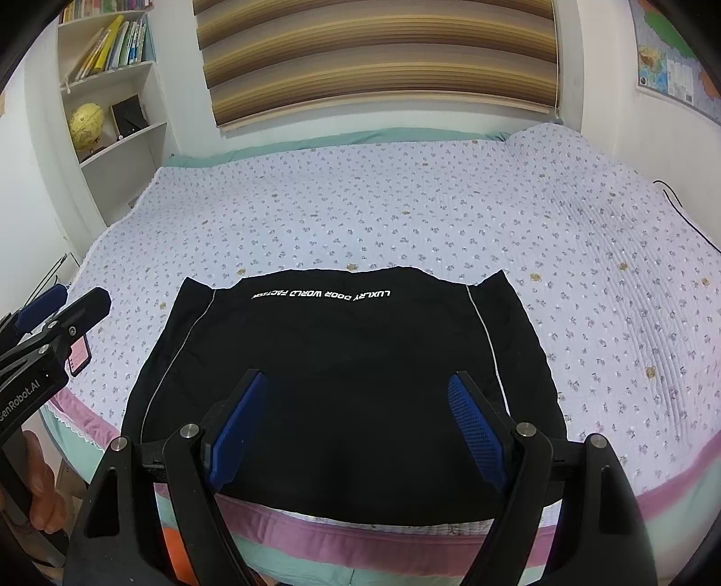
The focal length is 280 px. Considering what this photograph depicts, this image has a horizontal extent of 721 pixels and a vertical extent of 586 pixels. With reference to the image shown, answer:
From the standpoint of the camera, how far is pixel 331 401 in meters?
0.27

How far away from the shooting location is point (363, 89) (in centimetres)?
85.0

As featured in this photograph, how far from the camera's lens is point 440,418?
24.7 centimetres

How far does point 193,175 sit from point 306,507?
4.004 ft

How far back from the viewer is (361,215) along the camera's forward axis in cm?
64.3

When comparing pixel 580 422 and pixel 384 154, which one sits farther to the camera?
pixel 384 154

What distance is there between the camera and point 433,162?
2.517 ft

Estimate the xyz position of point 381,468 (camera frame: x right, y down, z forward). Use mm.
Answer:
(19, 149, 217)

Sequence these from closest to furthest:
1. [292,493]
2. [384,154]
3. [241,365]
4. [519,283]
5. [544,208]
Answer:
[292,493] < [241,365] < [519,283] < [544,208] < [384,154]

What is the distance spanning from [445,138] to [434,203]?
0.46 m

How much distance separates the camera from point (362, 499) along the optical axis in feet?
0.65

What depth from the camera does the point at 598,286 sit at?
36.6 cm

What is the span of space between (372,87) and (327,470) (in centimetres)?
117.1

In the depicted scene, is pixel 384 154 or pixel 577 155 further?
pixel 384 154

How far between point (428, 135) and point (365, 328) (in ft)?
2.97

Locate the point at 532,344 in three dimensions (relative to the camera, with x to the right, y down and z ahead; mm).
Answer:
(218, 53, 299)

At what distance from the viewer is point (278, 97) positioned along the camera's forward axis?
0.87 metres

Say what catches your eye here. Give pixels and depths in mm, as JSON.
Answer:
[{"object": "bed", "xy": [405, 216], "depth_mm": 621}, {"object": "black garment", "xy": [347, 360], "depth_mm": 311}]
